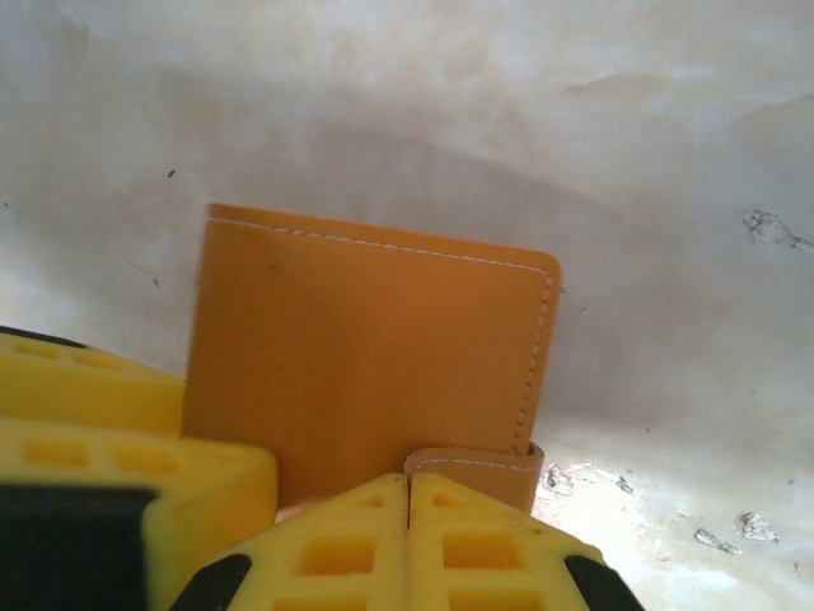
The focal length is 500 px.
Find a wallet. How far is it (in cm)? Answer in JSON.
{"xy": [363, 350], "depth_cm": 9.7}
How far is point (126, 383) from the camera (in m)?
0.108
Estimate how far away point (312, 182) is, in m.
0.134
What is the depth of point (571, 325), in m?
0.125
